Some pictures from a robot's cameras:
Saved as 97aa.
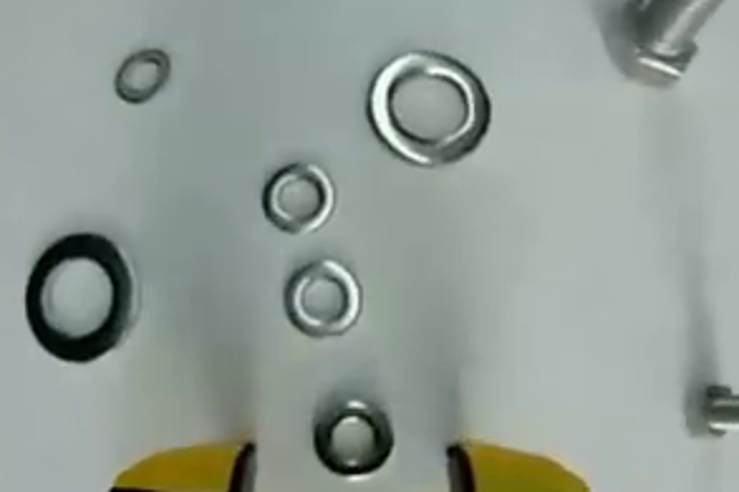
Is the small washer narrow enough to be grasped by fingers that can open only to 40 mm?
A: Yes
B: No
A
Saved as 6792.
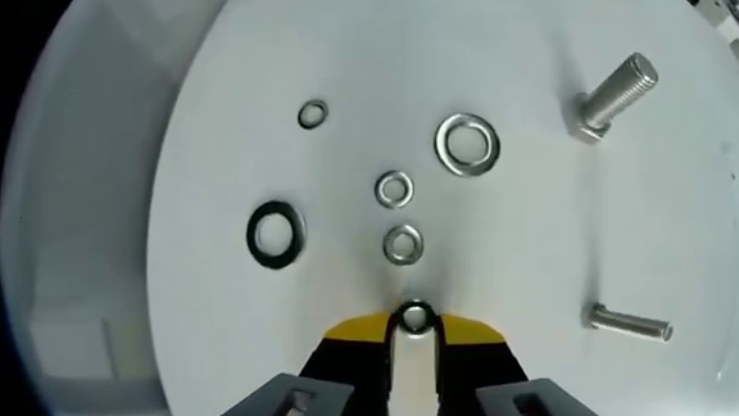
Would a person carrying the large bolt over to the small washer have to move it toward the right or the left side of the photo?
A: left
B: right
A
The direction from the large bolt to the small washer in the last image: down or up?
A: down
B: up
A
